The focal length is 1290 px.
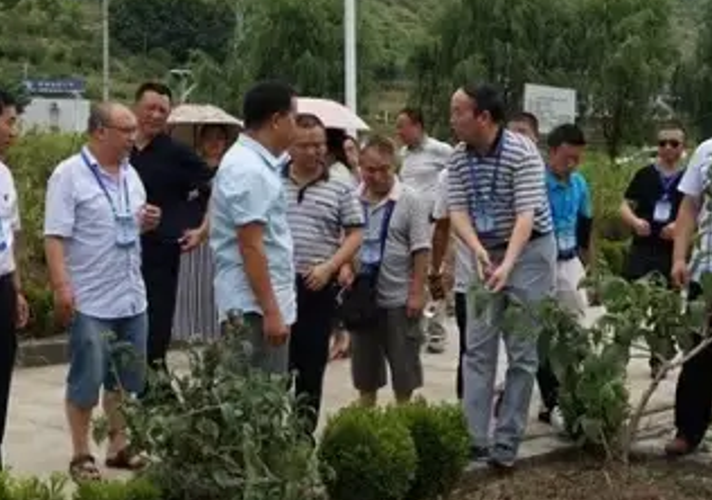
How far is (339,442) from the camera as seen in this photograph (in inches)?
182

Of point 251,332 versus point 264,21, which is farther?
point 264,21

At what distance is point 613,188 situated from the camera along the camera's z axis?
16.0m

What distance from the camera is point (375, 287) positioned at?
6061 millimetres

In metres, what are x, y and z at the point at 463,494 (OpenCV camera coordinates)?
(0.43, 0.98, 5.20)

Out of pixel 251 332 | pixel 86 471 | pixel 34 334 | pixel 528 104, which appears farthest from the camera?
pixel 528 104

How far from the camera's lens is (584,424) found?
5.36 m

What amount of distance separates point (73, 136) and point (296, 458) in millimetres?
12208

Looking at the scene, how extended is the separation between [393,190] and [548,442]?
1402 millimetres

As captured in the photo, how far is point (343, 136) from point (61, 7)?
5796 cm

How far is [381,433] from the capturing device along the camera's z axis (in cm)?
467

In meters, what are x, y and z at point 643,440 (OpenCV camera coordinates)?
(1.38, 0.91, 6.12)

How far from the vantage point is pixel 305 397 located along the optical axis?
4.05m

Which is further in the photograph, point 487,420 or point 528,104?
point 528,104

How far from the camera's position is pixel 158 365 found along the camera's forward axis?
407 cm

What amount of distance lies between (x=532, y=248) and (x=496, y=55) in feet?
99.8

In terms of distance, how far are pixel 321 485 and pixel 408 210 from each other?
2446 millimetres

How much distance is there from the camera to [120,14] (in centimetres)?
6129

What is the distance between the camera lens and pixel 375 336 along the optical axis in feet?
20.3

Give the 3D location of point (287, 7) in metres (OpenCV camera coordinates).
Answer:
(-1.90, -6.75, 36.24)

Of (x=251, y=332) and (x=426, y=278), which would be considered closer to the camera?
(x=251, y=332)

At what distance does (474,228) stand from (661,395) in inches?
98.3

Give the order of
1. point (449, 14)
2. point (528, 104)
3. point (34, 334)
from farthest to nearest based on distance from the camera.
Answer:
point (449, 14) > point (528, 104) > point (34, 334)
